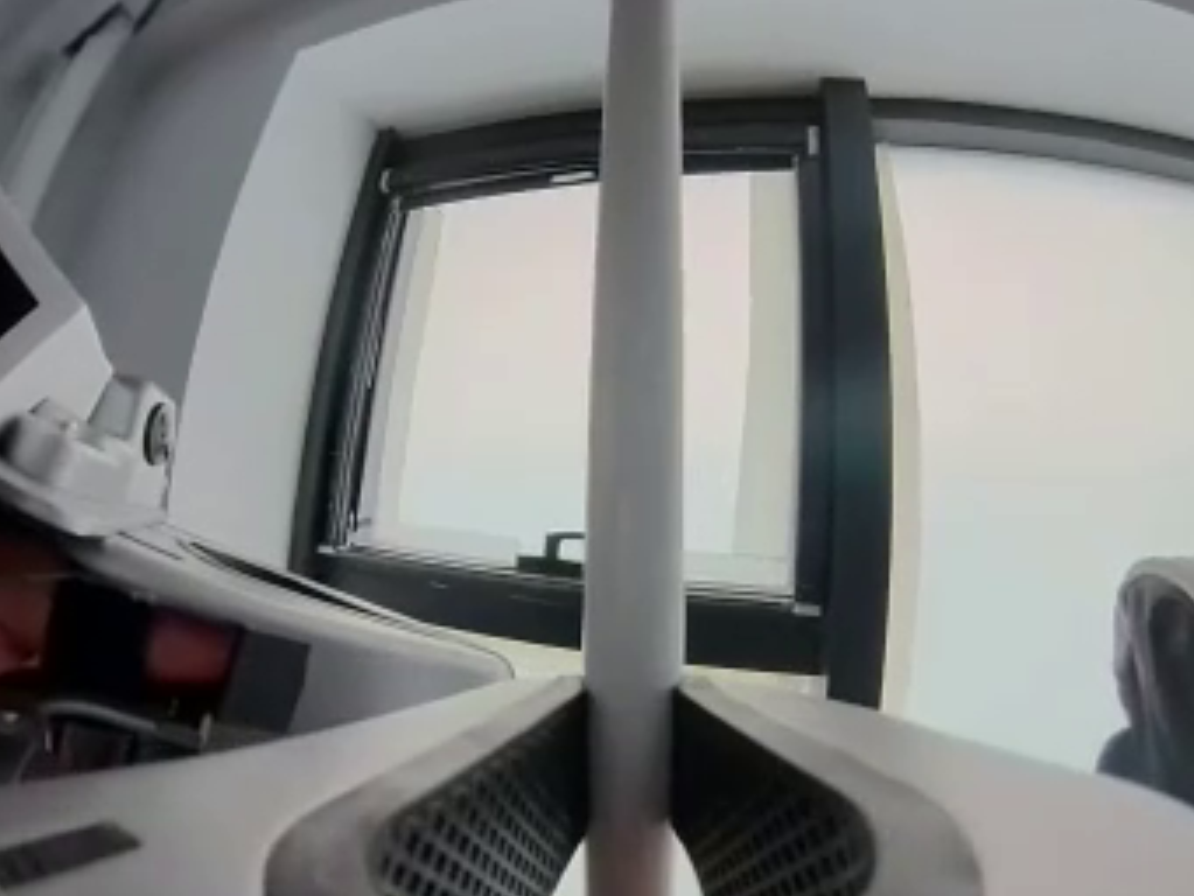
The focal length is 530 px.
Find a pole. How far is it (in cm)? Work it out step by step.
Position in the image: (632, 547)
Edge pixels: (589, 507), (681, 507)
Size in the image = 681 − 589 = 92 px
Physical size ≈ 1.7 cm
Distance = focal length × physical size ÷ size in the image = 530 × 1.7 ÷ 92 = 9.8 cm
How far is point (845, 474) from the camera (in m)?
0.669
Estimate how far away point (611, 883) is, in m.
0.093
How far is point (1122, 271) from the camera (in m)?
0.721
